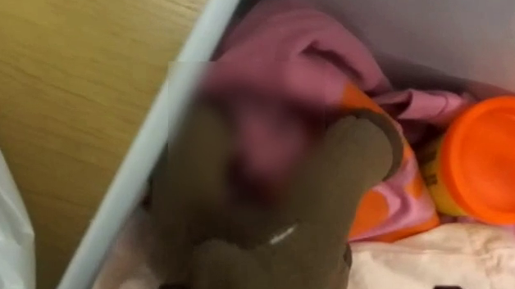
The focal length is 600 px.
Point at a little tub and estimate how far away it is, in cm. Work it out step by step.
Location: (506, 160)
Edge pixels: (495, 97), (495, 224)
Size in the image = 224 - 97 = 127 px
Real size ≈ 5.0 cm
Distance = focal length * real size / size in the image = 600 * 5.0 / 127 = 23.6 cm
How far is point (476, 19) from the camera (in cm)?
20.2
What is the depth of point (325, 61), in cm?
22.8
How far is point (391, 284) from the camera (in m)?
0.256
